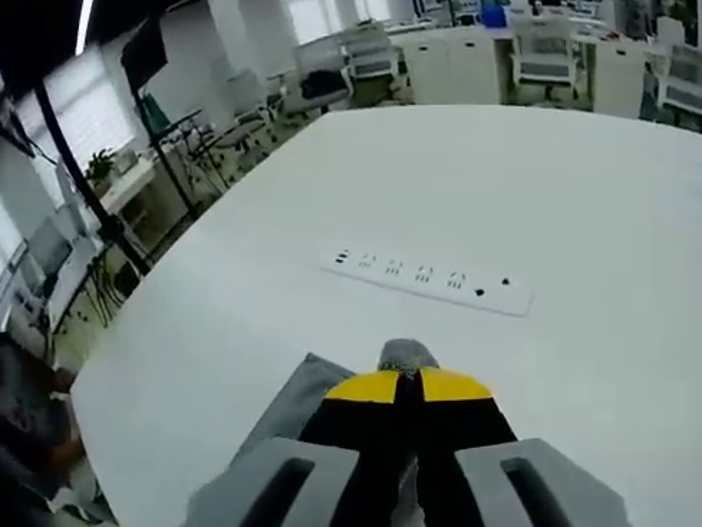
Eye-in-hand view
**Question:** i need the depth for the white power strip located at <427, 283>
Answer in centimetres.
**Answer:** Approximately 36.2 centimetres.

**Question:** Check: the cloth located at <302, 394> nearer than 20 centimetres to camera? Return a boolean.
**Answer:** False

**Question:** the depth at the point at <607, 239> (centimetres)?
**Answer:** Approximately 29.6 centimetres.

**Question:** The point at <280, 88> — depth (centimetres)?
**Answer:** Approximately 306.5 centimetres.

